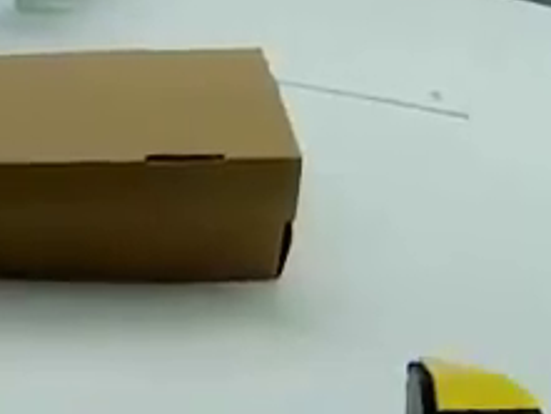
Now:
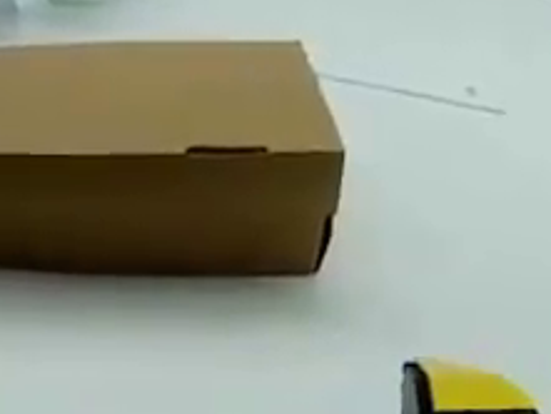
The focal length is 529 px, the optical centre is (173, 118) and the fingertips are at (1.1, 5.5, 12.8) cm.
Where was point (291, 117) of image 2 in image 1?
[252, 124]
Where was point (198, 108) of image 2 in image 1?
[160, 116]
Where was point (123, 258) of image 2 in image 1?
[88, 265]
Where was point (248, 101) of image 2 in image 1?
[209, 108]
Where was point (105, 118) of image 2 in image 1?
[68, 127]
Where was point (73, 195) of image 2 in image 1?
[38, 204]
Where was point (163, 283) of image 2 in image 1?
[128, 290]
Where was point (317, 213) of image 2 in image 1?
[277, 219]
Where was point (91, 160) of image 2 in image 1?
[54, 169]
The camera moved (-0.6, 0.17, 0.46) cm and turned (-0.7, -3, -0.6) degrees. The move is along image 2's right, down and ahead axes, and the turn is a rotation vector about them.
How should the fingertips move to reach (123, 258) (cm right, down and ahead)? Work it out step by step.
Match in image 1: (88, 265)
Lens distortion: small
With the camera's turn undone = (88, 265) rotated by (0.7, 3, 0.6) degrees = (115, 256)
Shift in x = 115 - 123 = -8 px, too small to triangulate
Depth by eye ≈ 30.4 cm
Right of the camera ≈ -2.9 cm
Down from the camera ≈ 8.3 cm
From the fingertips = (right, down, depth) - fingertips = (-2.9, 8.3, 30.4) - (1.1, 5.5, 12.8) = (-4.0, 2.8, 17.6) cm
Between the fingers? no
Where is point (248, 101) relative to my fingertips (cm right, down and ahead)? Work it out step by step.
Match in image 1: (209, 108)
Lens distortion: small
With the camera's turn undone = (209, 108) rotated by (0.7, 3, 0.6) degrees = (237, 102)
Shift in x = 237 - 248 = -11 px
Pixels from centre = 237 - 173 = 64 px
Depth = (focal length × move right - pixels from centre × move ahead) / shift = (529 × (-0.6) - 64 × 0.46) / (-11) = (-317.4 - 29.44) / (-11) = -346.84 / (-11) = 31.5 cm
Right of the camera = (x - centre x) × depth / focal length = (248 - 173) × 31.5 / 529 = 4.5 cm
Down from the camera = (y - centre y) × depth / focal length = (101 - 118) × 31.5 / 529 = -1.0 cm
From the fingertips = (right, down, depth) - fingertips = (4.5, -1.0, 31.5) - (1.1, 5.5, 12.8) = (3.4, -6.5, 18.7) cm
Between the fingers? no
